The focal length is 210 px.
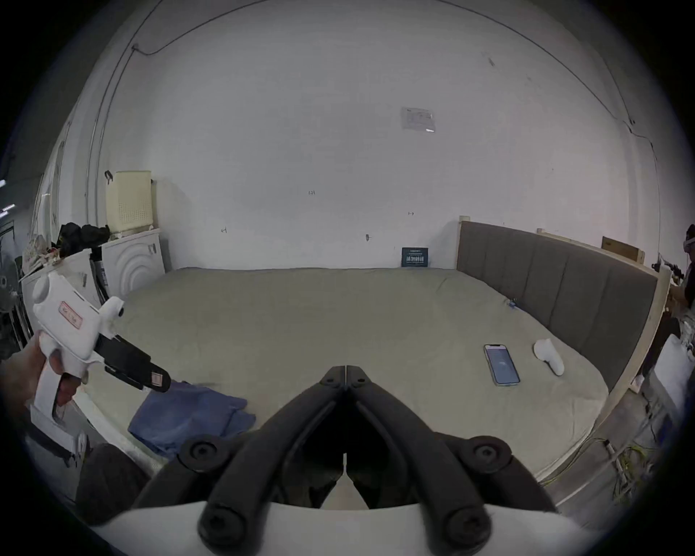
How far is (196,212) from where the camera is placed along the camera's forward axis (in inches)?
46.77

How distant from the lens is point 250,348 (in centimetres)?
48.2

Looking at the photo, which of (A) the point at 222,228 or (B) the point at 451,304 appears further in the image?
(A) the point at 222,228

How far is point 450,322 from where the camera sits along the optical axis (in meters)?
0.587

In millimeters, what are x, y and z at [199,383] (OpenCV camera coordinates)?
(-329, 233, 343)

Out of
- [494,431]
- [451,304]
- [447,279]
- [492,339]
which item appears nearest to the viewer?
[494,431]

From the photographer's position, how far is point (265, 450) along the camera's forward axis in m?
0.043

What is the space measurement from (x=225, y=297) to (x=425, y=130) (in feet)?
4.738

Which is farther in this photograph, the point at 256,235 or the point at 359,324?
the point at 256,235

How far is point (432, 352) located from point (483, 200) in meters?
1.182

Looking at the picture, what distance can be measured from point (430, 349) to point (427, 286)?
45.6 centimetres

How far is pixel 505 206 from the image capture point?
1118mm

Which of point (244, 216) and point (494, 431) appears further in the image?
point (244, 216)

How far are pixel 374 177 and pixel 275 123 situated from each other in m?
0.732

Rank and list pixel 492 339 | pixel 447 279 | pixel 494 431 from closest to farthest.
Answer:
pixel 494 431 → pixel 492 339 → pixel 447 279

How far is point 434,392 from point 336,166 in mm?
1192

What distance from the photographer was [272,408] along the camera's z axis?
319mm

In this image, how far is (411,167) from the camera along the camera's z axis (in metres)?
1.090

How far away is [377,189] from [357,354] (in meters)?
0.982

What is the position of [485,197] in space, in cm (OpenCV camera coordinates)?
(92.1, -54.6, 111.2)

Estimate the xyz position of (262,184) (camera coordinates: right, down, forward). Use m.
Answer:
(-0.537, -0.590, 1.139)

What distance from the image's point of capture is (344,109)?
983 millimetres

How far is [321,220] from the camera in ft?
3.954
